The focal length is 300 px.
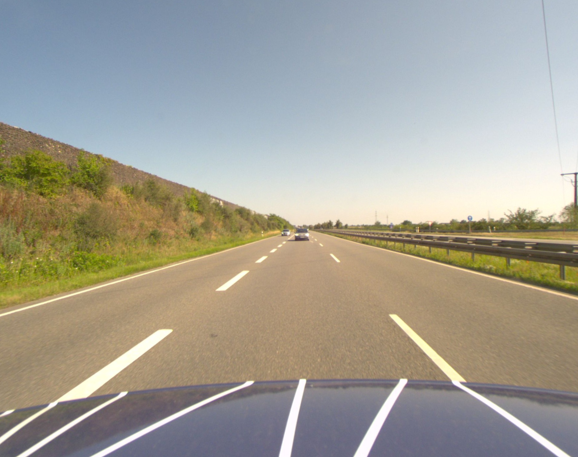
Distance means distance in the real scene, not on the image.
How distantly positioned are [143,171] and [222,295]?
2517 cm

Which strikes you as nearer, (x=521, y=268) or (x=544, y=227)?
(x=521, y=268)

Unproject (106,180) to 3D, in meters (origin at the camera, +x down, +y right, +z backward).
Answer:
(-3.05, -11.62, -19.78)

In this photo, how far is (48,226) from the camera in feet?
46.3

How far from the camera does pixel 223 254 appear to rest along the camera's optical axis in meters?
20.5

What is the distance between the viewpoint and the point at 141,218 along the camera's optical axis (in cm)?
2257

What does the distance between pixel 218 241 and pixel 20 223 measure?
2057cm

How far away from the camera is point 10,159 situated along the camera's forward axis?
15.9 meters

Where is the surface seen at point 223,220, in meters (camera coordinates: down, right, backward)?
(-1.04, -9.31, -43.66)

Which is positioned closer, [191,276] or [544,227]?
[191,276]

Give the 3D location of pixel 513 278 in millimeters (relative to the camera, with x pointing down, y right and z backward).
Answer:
(1453, 6547, -8335)

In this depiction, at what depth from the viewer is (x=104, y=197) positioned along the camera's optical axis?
2008 centimetres

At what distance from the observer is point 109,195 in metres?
19.7

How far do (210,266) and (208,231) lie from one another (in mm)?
19352

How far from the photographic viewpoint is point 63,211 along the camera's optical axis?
1590 centimetres

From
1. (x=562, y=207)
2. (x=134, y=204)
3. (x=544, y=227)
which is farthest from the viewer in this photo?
(x=562, y=207)

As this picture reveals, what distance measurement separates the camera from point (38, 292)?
8.68 meters

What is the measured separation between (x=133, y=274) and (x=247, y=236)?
35949 millimetres

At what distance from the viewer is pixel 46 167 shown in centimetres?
1538

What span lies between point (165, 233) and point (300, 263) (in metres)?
14.7

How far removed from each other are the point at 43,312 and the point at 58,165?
1177 cm

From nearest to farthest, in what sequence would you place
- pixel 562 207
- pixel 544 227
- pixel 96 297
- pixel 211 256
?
pixel 96 297 < pixel 211 256 < pixel 544 227 < pixel 562 207
